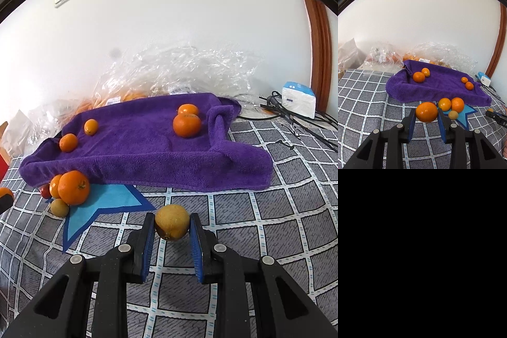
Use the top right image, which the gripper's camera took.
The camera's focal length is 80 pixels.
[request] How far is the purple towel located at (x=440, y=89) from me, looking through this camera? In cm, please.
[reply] 20.1 cm
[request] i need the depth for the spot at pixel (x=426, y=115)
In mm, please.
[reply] 97 mm
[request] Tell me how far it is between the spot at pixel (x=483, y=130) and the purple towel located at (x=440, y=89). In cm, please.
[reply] 17.3 cm
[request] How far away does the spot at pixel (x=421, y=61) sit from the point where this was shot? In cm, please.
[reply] 41.0 cm
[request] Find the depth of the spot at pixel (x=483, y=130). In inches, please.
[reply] 5.7 in
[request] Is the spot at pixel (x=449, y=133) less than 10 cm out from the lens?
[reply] yes
